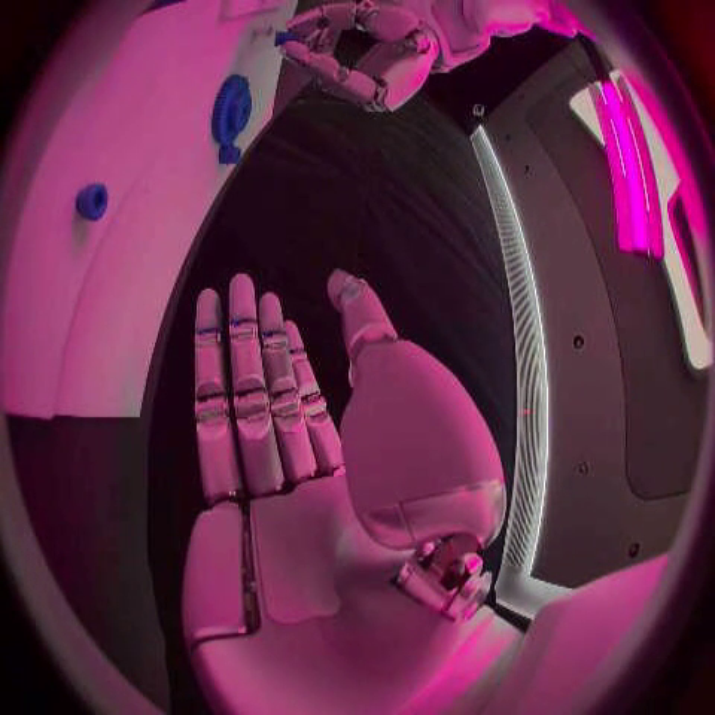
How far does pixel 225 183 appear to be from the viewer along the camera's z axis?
0.603ft

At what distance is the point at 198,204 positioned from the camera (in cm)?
14.6
